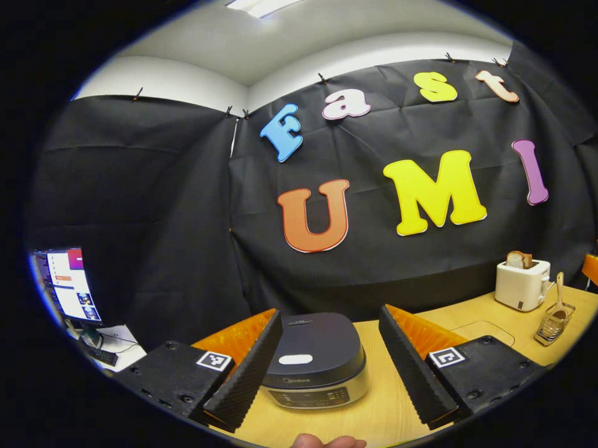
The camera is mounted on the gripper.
The range from the camera to point (304,243) is 75.2 centimetres.
The distance separating point (234,173) and point (341,217) is roughly 63.6 centimetres.
Point (217,231) lies at roughly 87.2 centimetres from the camera.
The range from the camera to point (306,272) is 72.7 centimetres.
Looking at point (257,324) and point (234,173), the one further back is point (234,173).
The segment joining point (304,243) and point (306,272) has a length of 12.7 centimetres.
